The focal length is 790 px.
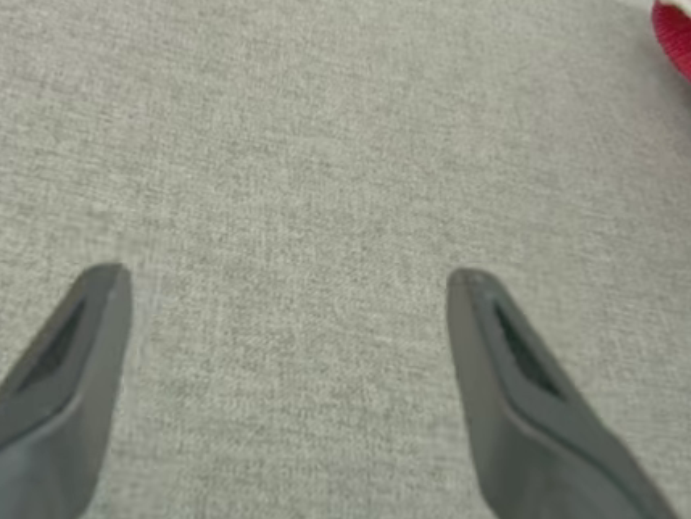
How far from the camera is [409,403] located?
0.553 ft

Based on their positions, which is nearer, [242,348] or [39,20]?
[242,348]

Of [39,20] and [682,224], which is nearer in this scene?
[39,20]

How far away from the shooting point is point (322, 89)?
22.2cm

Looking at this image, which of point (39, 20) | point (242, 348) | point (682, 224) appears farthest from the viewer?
point (682, 224)

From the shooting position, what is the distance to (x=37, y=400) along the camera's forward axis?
0.078 meters

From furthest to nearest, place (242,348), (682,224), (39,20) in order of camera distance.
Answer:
(682,224), (39,20), (242,348)

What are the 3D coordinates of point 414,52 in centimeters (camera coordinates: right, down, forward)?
(2.2, -6.6, 25.1)

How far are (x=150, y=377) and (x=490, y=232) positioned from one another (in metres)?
0.100

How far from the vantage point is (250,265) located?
0.571ft

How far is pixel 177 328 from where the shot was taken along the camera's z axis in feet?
0.520

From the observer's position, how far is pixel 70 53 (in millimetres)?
194

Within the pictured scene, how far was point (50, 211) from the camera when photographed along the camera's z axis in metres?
0.163

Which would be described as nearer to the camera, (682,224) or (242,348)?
(242,348)

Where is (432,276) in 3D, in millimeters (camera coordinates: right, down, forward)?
(21, 4, 192)

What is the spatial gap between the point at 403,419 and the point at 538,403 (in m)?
0.085

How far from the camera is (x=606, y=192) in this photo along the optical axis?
238 millimetres

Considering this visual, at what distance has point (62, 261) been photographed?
0.158m

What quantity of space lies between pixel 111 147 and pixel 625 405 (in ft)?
0.440

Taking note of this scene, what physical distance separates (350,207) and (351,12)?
3.47 inches

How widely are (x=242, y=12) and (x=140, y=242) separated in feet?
0.318

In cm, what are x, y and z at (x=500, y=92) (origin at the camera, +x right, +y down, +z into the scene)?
(4.8, -5.3, 25.3)

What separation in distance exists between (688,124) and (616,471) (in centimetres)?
23.6
